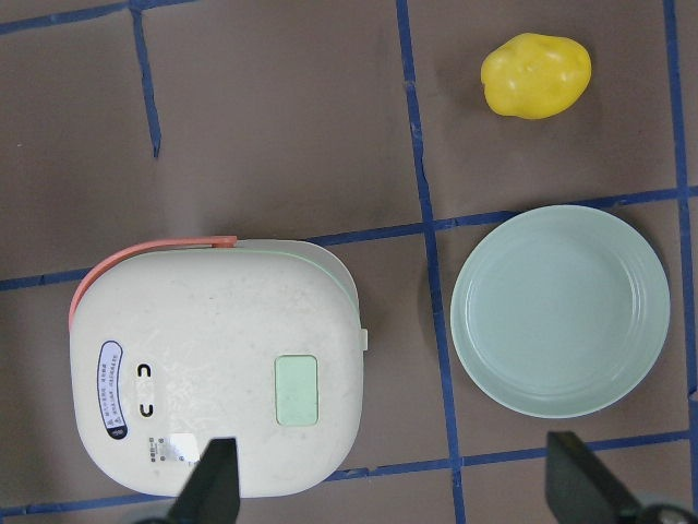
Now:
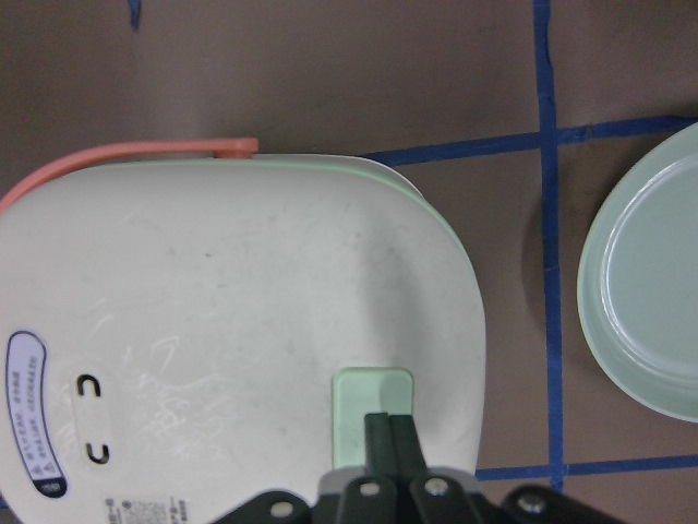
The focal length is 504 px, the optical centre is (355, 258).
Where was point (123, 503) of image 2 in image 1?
[159, 440]
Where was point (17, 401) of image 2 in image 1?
[103, 380]
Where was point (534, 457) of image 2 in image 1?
[439, 452]
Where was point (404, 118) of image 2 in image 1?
[334, 214]
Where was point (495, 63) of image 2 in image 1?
[391, 180]
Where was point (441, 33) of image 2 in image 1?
[356, 161]
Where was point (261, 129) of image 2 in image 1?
[240, 222]
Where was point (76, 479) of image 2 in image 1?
[133, 426]
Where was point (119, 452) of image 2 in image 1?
[158, 408]
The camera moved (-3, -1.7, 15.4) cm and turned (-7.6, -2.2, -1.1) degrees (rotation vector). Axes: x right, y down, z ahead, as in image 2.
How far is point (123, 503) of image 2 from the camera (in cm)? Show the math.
Match in image 1: (159, 440)
Lens distortion: small
With the camera's turn undone = (159, 440) rotated by (7.6, 2.2, 1.1) degrees = (185, 362)
Disparity in y = 362 - 503 = -141 px
Pixels from centre = 362 - 258 = 104 px
Depth = (focal length · move down - pixels from centre · move ahead) / disparity = (504 · (-1.7) - 104 · 15.4) / (-141) = (-856.8 - 1601.6) / (-141) = -2458.4 / (-141) = 17.4 cm
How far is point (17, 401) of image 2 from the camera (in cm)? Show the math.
Match in image 1: (103, 380)
Lens distortion: small
With the camera's turn undone = (103, 380) rotated by (7.6, 2.2, 1.1) degrees = (130, 305)
Disparity in x = 130 - 17 = 113 px
Pixels from centre = 130 - 355 = -225 px
Depth = (focal length · move right - pixels from centre · move ahead) / disparity = (504 · (-3) - (-225) · 15.4) / 113 = (-1512 - (-3465)) / 113 = 1953 / 113 = 17.3 cm
